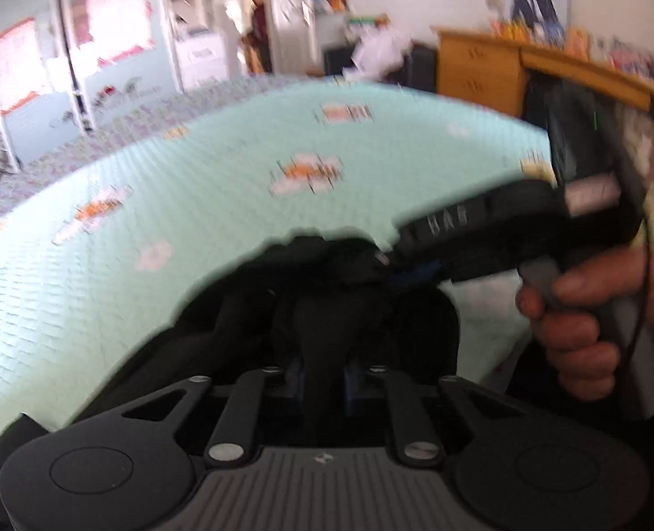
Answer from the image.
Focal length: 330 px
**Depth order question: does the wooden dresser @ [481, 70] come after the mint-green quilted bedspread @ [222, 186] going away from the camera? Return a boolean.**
True

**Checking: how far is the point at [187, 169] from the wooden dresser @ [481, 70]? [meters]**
1.249 meters

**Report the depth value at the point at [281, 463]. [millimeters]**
56 millimeters

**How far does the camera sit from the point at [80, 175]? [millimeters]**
656 millimeters

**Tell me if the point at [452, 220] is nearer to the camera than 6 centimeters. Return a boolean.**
False

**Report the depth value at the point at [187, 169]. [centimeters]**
54.0 centimeters

